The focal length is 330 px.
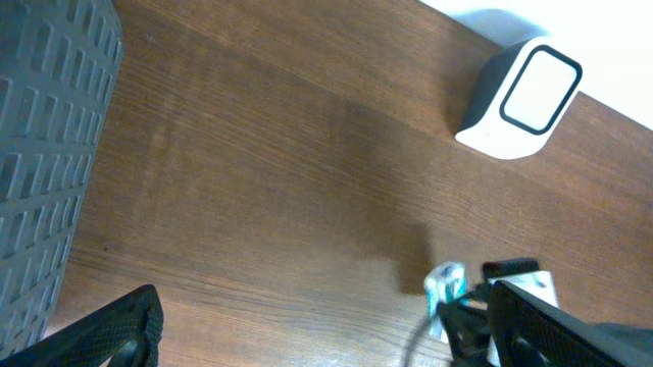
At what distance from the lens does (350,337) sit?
40.9cm

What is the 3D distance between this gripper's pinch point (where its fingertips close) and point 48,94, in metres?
0.221

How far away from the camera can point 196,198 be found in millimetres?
360

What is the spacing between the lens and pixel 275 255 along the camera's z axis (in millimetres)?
383

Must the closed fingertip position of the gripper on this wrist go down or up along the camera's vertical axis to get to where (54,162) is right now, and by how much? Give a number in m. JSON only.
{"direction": "up", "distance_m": 0.050}

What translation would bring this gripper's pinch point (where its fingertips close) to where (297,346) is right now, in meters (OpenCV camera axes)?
(-0.035, 0.159, 0.298)

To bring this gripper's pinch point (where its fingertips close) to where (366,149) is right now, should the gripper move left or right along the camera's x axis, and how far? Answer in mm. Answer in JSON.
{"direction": "right", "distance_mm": 48}

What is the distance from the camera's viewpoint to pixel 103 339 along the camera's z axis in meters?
0.073

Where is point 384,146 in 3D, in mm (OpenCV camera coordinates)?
(69, -48, 408)

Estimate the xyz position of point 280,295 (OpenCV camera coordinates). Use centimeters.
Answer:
(-5.6, 12.8, 38.6)

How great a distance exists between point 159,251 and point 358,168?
24.1cm

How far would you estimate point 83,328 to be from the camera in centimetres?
7.0

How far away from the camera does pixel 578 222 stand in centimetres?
48.5

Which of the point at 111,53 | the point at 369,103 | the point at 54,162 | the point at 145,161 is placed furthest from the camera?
the point at 369,103

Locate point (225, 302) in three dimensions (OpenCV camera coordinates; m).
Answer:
(-0.115, 0.132, 0.372)

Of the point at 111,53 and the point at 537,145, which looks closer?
the point at 111,53

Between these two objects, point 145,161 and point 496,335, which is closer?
point 496,335

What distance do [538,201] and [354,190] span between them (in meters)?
0.274

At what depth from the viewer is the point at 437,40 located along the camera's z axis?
1.371 ft

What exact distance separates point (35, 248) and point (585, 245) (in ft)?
2.126

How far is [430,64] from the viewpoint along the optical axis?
16.43 inches

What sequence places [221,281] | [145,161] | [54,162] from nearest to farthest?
[54,162]
[145,161]
[221,281]

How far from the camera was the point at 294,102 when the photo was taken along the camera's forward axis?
0.380 metres

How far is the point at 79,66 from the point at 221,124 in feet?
0.464

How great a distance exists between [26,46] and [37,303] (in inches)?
8.12

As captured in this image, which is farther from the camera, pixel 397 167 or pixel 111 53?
pixel 397 167
